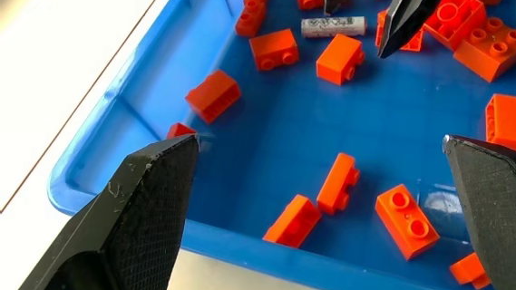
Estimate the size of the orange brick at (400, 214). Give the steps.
Physical span ≈ 3.1 cm
Endpoints: (386, 192), (425, 251)
Span in pixels = sqrt((425 - 386)^2 + (251 - 192)^2) = 71 px
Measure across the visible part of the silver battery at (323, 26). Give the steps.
Physical span ≈ 4.4 cm
Endpoints: (301, 28), (365, 25)
Span in pixels = sqrt((365 - 301)^2 + (28 - 25)^2) = 64 px
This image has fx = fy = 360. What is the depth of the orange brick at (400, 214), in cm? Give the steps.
Depth = focal length * physical span / span in pixels = 360 * 3.1 / 71 = 15.7 cm
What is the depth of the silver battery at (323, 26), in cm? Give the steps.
Depth = focal length * physical span / span in pixels = 360 * 4.4 / 64 = 24.8 cm
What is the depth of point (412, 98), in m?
0.22
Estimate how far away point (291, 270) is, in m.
0.13
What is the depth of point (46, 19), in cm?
31.1
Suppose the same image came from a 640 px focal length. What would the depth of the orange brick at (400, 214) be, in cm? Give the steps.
Depth = focal length * physical span / span in pixels = 640 * 3.1 / 71 = 27.9 cm
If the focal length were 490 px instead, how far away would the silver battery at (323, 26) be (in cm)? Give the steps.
Depth = focal length * physical span / span in pixels = 490 * 4.4 / 64 = 33.7 cm
